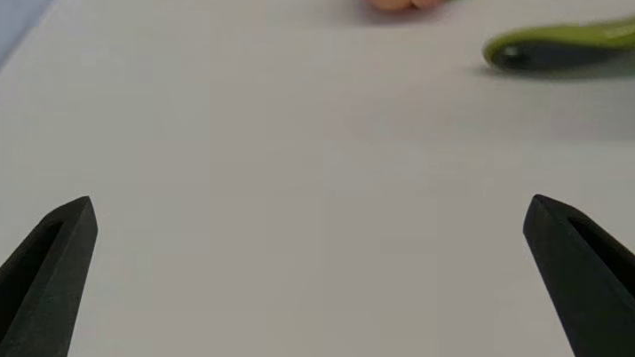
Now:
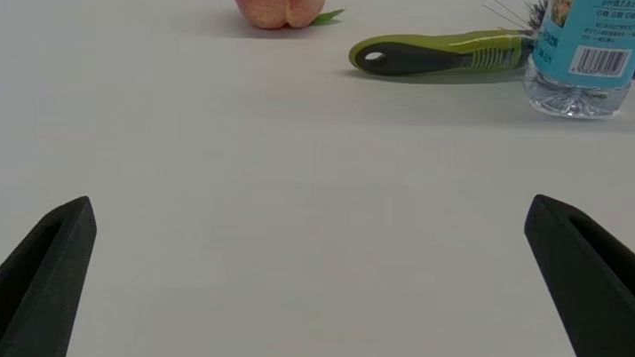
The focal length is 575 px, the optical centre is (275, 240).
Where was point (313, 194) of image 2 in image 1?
[441, 243]
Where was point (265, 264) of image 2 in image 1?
[390, 335]
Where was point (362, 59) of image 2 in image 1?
[498, 54]
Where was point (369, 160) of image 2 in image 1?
[503, 196]
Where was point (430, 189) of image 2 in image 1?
hidden
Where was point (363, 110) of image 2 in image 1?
[498, 124]
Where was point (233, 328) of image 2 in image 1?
out of view
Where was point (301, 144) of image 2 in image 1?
[428, 175]
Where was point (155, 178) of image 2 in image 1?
[277, 222]
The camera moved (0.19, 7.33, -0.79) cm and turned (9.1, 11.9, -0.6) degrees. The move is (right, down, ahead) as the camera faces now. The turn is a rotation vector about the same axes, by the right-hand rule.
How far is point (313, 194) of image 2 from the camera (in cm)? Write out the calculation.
In image 1: (441, 243)
Lens distortion: small
With the camera's turn undone = (441, 243) rotated by (-9.1, -11.9, 0.6) degrees = (318, 335)
Disparity in y = 335 - 194 = 141 px
Pixels from centre = 335 - 240 = 95 px
Depth = (focal length * move down - pixels from centre * move ahead) / disparity = (575 * 7.33 - 95 * (-0.79)) / 141 = (4214.75 - (-75.05)) / 141 = 4289.8 / 141 = 30.4 cm
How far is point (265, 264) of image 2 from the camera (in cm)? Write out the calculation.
In image 1: (390, 335)
Lens distortion: small
With the camera's turn undone = (390, 335) rotated by (-9.1, -11.9, 0.6) degrees = (269, 430)
Disparity in y = 430 - 264 = 166 px
Pixels from centre = 430 - 240 = 190 px
Depth = (focal length * move down - pixels from centre * move ahead) / disparity = (575 * 7.33 - 190 * (-0.79)) / 166 = (4214.75 - (-150.1)) / 166 = 4364.85 / 166 = 26.3 cm
